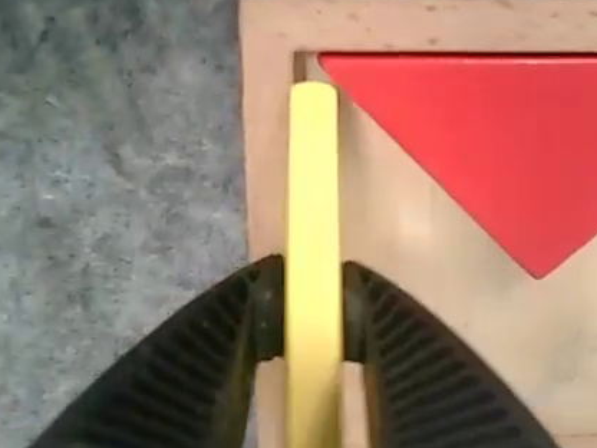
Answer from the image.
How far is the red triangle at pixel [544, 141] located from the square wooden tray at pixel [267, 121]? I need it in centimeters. 5.7
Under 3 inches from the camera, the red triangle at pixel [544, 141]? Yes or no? no
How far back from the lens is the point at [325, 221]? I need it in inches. 4.6
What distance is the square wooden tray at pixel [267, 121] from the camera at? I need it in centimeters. 12.6
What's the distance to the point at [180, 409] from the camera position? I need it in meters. 0.091
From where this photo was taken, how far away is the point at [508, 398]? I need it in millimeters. 92
